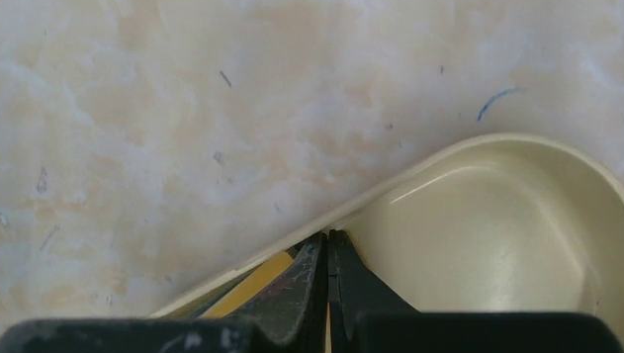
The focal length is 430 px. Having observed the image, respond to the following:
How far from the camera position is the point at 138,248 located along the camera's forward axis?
182 mm

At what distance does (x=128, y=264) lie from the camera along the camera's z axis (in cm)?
18.3

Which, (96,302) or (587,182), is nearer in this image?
(587,182)

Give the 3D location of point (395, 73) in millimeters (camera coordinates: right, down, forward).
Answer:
(32, -39, 160)

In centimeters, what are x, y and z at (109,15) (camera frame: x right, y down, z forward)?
(-8.2, -6.5, 17.8)

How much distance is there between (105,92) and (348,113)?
100mm

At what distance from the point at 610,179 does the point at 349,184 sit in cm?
9.4

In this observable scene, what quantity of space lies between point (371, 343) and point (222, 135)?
0.483 feet

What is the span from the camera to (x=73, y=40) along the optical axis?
18.2 cm

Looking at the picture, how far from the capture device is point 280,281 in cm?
9.8

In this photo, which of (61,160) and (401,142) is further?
(61,160)

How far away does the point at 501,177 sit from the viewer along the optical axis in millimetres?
156

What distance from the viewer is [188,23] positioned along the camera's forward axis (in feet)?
0.567

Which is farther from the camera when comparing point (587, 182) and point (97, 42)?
point (97, 42)

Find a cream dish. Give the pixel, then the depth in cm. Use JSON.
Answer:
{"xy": [516, 236], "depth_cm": 15.6}

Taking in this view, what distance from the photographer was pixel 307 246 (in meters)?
0.126

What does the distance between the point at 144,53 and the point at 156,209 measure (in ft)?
0.206

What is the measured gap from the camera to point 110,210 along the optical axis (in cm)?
18.3
